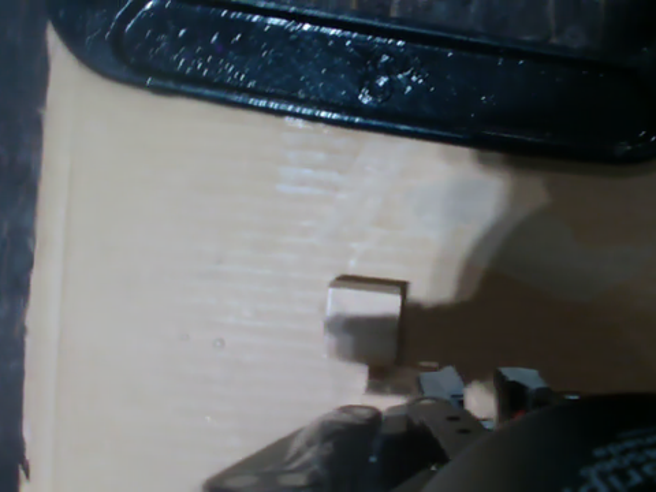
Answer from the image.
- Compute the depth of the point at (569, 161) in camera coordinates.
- 269 millimeters
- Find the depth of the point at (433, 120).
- 265 millimeters
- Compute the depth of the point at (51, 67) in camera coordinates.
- 289 millimeters
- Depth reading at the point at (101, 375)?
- 291 millimeters
